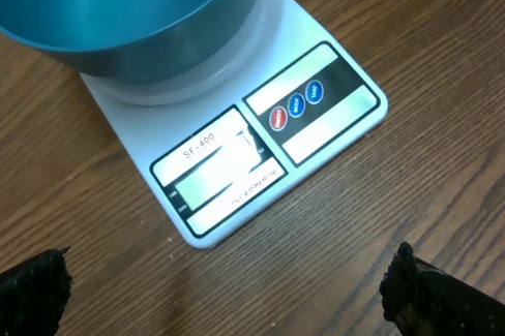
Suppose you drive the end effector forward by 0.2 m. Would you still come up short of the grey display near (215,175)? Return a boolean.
False
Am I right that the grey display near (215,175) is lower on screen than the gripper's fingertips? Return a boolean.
False
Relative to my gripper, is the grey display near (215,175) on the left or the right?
Left
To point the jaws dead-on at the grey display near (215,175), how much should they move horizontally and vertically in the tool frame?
0.010 m to the left, then 0.031 m down
